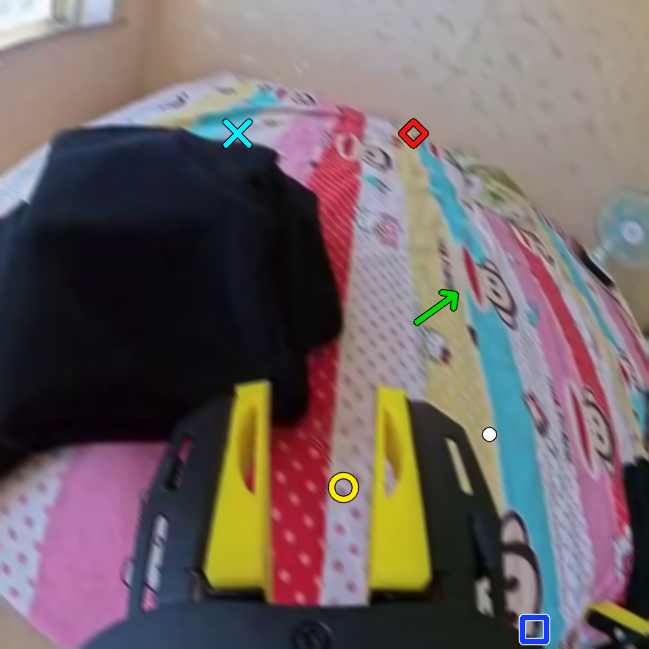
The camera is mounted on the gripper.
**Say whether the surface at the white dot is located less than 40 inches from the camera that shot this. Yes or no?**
yes

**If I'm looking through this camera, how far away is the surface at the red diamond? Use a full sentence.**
In camera coordinates, the surface at the red diamond has a depth of 63.7 inches.

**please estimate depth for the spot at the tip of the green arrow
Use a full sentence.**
From where the picture was taken, the spot at the tip of the green arrow is about 27.7 inches away.

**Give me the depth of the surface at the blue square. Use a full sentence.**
From where the picture was taken, the surface at the blue square is about 10.5 inches away.

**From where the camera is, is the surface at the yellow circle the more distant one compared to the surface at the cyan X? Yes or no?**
no

